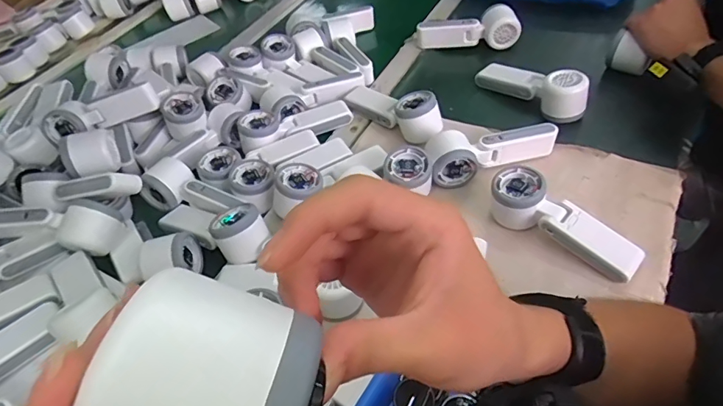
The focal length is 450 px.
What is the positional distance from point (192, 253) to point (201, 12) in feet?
2.236

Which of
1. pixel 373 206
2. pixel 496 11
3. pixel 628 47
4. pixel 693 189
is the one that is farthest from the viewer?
pixel 693 189

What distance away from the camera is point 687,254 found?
0.703 meters

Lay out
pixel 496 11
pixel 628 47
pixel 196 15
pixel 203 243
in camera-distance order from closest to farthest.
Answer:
1. pixel 203 243
2. pixel 628 47
3. pixel 496 11
4. pixel 196 15

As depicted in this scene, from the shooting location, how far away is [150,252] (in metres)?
0.508

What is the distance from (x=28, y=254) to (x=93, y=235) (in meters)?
0.080

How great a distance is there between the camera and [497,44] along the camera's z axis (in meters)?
0.759

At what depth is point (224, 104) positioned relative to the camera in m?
0.687

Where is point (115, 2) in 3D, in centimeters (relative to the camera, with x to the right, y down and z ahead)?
(-56.2, -45.8, 103.6)

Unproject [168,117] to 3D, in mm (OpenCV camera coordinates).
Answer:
(-274, -122, 644)

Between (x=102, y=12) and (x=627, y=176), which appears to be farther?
(x=102, y=12)

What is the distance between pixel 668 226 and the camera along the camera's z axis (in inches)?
20.29

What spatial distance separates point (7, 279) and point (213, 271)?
0.742ft

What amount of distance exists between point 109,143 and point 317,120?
0.281 meters

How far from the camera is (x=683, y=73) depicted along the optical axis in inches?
22.04

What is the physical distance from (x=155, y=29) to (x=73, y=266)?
797 millimetres

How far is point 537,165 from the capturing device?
590 millimetres

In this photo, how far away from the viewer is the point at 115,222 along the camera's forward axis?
21.15 inches

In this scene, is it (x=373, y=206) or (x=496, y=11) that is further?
(x=496, y=11)

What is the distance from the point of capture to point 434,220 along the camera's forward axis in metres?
0.187

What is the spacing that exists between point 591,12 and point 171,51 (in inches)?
29.26

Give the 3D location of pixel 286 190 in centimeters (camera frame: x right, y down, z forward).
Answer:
(-8.9, -1.4, 53.8)
